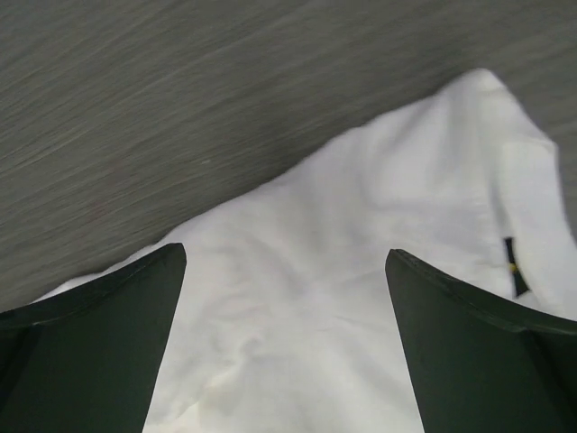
Depth reading at pixel 361,199 in millimeters? Answer: About 224 mm.
What distance is pixel 419,105 from the camera at in millimeters? Answer: About 209 mm.
i need the depth for pixel 2,211
In millimeters, please. Answer: About 296 mm.
Estimate the distance between the camera and pixel 385,377. In millimeters, please. Answer: About 230 mm.
Which of pixel 524,326 and pixel 100,210 is at the front, depth-wise? Answer: Pixel 524,326.
Give an estimate of the distance between pixel 419,105 and pixel 100,210. In millimeters, please. Answer: About 241 mm.
Find out if pixel 436,393 is farther than 220 mm from the camera Answer: No.
